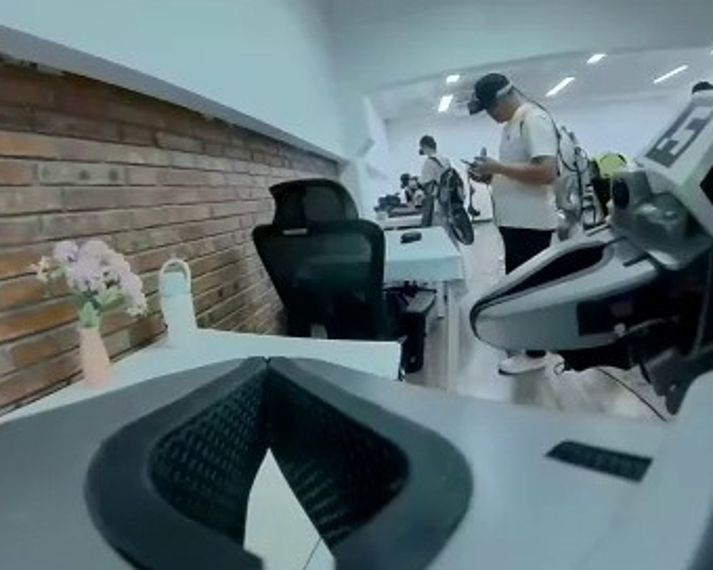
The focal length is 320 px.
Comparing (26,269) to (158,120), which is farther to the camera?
(158,120)

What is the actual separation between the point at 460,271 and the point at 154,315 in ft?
4.140

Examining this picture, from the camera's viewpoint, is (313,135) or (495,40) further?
(495,40)

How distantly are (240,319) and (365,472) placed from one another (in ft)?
3.886

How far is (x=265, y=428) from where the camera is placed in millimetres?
109

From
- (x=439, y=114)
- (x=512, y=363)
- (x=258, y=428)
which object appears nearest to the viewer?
(x=258, y=428)

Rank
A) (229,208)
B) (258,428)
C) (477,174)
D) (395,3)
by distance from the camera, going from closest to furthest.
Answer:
(258,428) → (229,208) → (477,174) → (395,3)

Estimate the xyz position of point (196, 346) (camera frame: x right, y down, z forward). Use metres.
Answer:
(-0.381, 0.168, 0.724)

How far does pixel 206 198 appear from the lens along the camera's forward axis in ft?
3.129

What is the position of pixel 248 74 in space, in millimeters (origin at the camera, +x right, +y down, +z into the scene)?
(-382, -796, 970)

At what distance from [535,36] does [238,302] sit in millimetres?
3445

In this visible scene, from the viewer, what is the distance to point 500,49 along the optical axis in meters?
2.454

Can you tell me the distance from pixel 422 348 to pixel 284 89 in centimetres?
135.1

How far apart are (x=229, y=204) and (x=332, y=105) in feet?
5.694

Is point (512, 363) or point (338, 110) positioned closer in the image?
point (512, 363)

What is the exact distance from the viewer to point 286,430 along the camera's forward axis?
0.104 m

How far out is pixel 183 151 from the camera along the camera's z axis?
2.699 feet

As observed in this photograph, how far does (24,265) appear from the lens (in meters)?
0.387

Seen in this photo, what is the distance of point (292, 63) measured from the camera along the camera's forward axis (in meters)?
1.463

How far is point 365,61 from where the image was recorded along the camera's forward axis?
264.3 cm

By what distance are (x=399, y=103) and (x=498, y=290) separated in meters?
4.942

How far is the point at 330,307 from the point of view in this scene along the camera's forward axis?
113.2cm

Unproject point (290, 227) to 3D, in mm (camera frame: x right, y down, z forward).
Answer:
(-212, -185, 1011)
